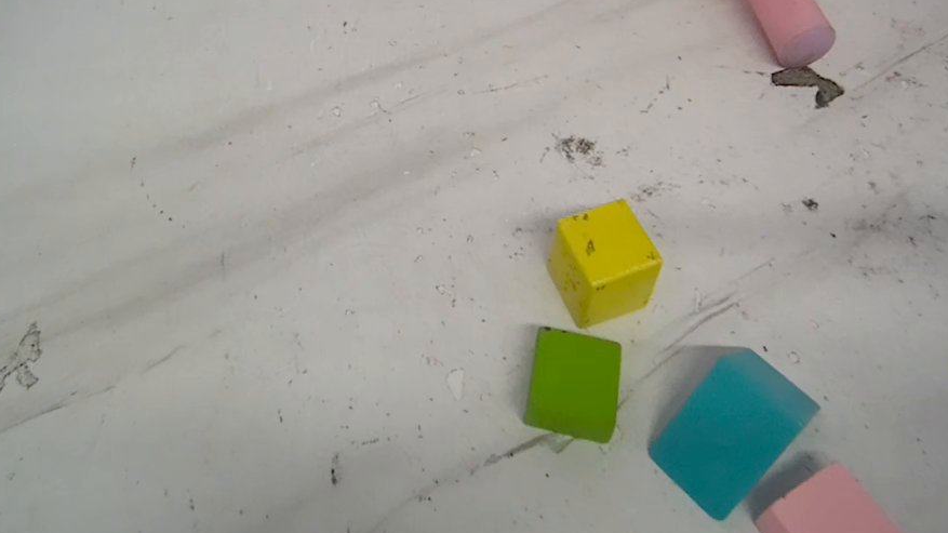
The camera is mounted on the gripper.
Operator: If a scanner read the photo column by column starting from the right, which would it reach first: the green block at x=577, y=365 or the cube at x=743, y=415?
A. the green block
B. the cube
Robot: B
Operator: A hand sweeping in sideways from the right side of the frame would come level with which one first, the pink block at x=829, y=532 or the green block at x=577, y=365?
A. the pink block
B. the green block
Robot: A
